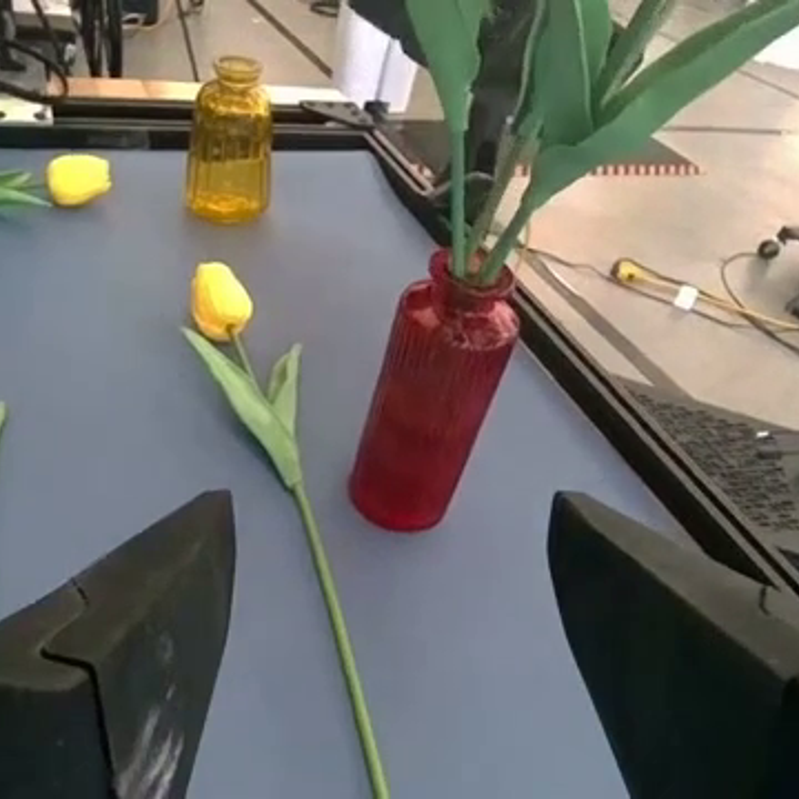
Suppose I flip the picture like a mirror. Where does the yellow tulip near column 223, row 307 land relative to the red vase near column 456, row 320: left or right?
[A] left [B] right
B
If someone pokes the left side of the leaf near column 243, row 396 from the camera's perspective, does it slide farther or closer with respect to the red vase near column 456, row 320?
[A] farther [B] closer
B
